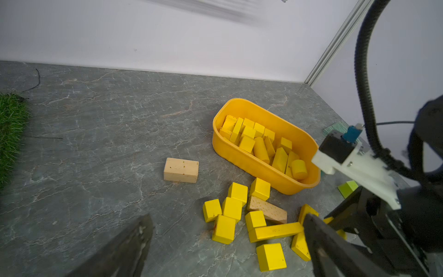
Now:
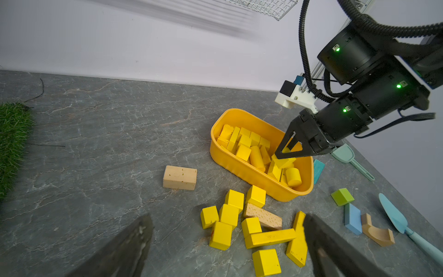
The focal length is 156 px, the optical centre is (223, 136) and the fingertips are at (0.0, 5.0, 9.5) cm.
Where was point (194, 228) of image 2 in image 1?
[197, 221]
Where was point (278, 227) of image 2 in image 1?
[283, 221]
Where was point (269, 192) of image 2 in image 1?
[274, 185]
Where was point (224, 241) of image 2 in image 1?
[227, 234]
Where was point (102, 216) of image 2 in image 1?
[101, 210]
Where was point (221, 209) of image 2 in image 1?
[224, 202]
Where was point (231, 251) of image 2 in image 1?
[234, 245]
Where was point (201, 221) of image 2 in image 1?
[203, 214]
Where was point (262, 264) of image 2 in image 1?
[267, 258]
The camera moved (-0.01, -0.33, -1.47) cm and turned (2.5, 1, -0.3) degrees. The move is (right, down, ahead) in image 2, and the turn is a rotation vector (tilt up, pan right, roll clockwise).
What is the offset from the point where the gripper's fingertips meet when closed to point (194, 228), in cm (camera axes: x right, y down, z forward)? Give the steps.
In image 1: (197, 221)
Lens distortion: small
Without the rotation = (197, 221) rotated by (-2.5, -1, 0.3) degrees = (193, 230)
Shift in y = 230 - 228 = 2 px, too small to triangulate
Estimated depth: about 27.1 cm
Right of the camera: about -5.0 cm
Down from the camera: about 15.0 cm
Offset = (right, down, depth) - fingertips = (-5.0, 15.0, 27.1) - (0.0, 5.0, 9.5) = (-5.0, 10.0, 17.6) cm
If I closed now, would that point be between the fingertips? no
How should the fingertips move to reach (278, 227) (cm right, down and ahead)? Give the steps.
In image 1: (283, 221)
Lens distortion: small
Without the rotation = (283, 221) rotated by (-2.5, -1, 0.3) degrees = (281, 230)
Shift in x = 281 - 278 = 3 px, too small to triangulate
Estimated depth: about 29.9 cm
Right of the camera: about 10.6 cm
Down from the camera: about 16.4 cm
Offset = (right, down, depth) - fingertips = (10.6, 16.4, 29.9) - (0.0, 5.0, 9.5) = (10.6, 11.4, 20.4) cm
If I closed now, would that point be between the fingertips? no
